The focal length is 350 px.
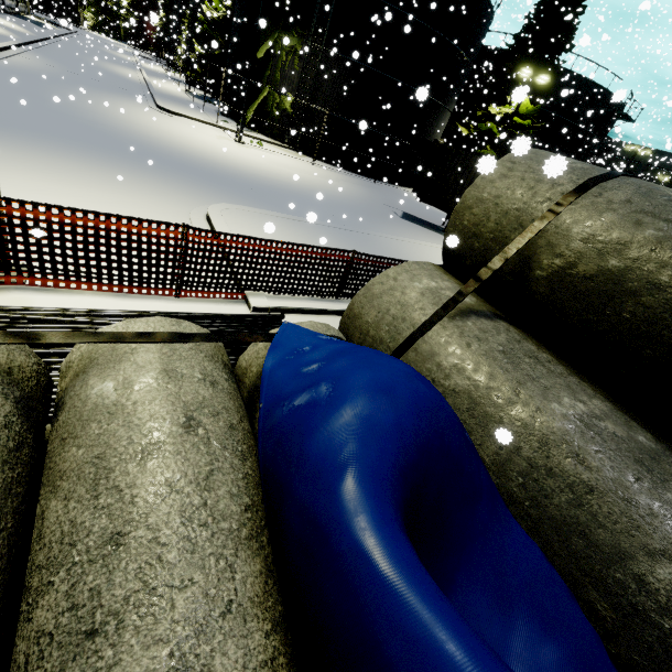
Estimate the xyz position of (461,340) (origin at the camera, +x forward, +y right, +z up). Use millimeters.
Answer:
(3753, 1324, -50)

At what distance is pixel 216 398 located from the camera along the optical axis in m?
1.93

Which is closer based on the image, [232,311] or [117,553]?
[117,553]

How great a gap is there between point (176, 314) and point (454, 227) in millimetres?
4081

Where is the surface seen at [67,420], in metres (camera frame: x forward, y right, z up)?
(1.70, -1.30, -0.41)

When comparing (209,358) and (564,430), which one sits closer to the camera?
(209,358)

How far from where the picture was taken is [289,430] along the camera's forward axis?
1.49 m

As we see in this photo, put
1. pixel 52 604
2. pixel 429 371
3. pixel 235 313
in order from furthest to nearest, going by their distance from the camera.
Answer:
pixel 235 313 → pixel 429 371 → pixel 52 604

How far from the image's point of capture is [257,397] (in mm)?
2415

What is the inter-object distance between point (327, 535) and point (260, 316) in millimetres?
5077

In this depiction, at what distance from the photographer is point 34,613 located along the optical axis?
1184 mm

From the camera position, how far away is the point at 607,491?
2.61 m

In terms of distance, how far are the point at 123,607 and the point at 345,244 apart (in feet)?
33.0

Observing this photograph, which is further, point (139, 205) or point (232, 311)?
point (139, 205)

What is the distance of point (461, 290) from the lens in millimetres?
3912

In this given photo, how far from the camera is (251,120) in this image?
81.1ft

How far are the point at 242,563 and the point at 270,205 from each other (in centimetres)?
1223

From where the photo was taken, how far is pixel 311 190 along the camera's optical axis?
16.4 m

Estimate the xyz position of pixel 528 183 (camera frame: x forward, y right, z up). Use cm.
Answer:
(402, 219, 175)

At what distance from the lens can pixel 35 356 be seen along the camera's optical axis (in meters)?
2.03

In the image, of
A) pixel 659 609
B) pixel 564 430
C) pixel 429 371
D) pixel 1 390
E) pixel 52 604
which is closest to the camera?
pixel 52 604

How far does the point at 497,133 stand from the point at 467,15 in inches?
328

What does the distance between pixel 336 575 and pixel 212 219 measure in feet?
29.0
